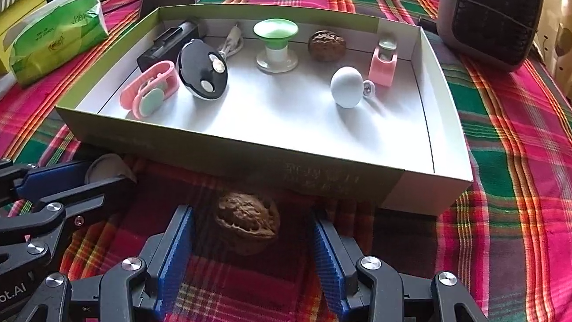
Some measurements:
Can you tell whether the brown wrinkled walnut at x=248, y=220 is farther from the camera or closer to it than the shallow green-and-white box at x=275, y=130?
closer
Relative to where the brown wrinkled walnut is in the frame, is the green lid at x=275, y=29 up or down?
up
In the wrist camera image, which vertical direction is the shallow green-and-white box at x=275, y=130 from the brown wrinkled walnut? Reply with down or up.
up
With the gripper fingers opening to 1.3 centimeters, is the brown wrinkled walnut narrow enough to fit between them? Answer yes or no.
no
